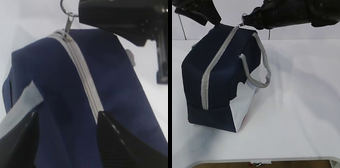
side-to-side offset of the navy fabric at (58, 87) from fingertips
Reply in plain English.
Best guess: 0.009 metres to the left.
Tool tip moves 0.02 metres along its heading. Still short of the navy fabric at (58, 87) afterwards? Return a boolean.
true
